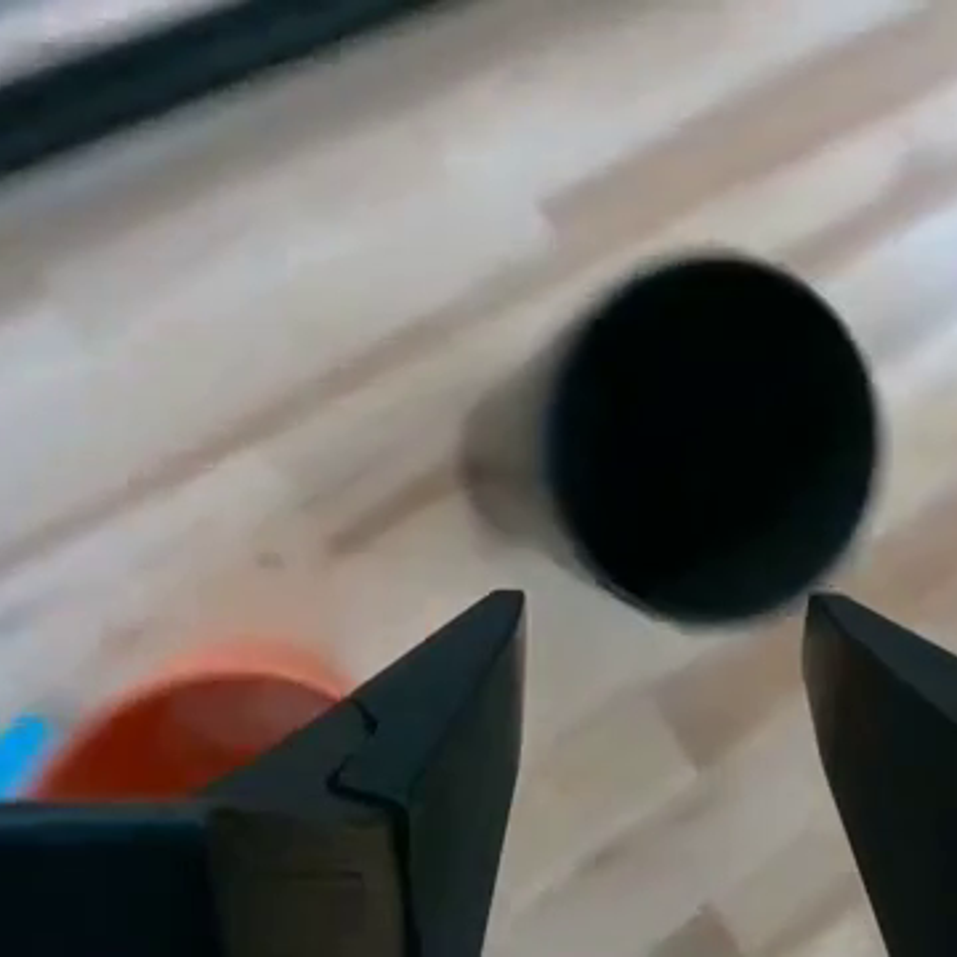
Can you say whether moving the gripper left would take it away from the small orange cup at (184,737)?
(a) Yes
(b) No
b
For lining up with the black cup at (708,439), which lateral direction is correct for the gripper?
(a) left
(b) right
b
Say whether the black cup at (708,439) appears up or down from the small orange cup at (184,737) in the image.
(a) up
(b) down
a
